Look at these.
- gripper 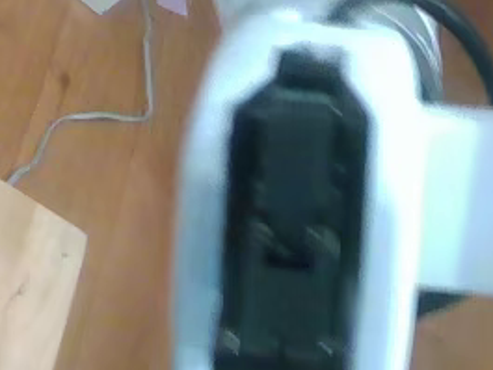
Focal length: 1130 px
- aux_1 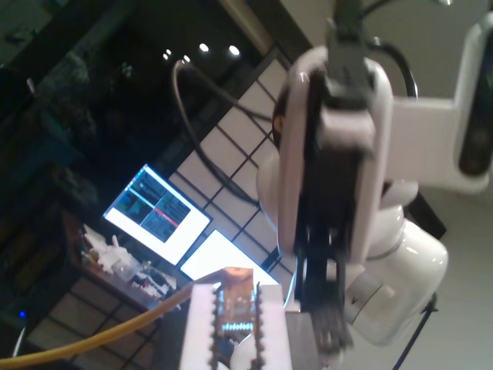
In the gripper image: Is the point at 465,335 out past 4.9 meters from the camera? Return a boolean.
false
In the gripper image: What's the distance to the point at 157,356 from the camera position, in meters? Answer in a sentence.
The camera is separated from the point at 157,356 by 1.87 meters.
